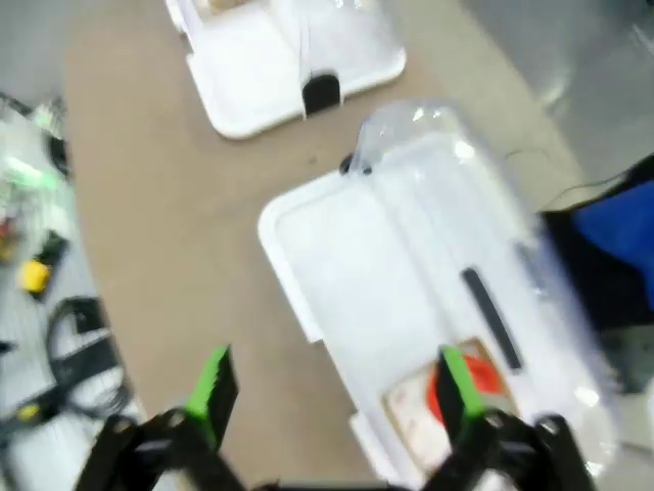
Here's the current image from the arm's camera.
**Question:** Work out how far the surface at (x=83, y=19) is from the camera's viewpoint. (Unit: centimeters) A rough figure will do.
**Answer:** 57

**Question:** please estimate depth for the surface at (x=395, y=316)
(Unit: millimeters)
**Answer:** 446

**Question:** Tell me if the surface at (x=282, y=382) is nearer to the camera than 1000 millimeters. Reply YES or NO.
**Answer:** YES

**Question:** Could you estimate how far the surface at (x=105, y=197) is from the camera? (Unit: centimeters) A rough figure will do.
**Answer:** 48

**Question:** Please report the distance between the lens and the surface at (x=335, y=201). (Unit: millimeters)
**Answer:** 472

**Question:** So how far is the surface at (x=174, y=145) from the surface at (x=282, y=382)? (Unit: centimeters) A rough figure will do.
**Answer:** 37

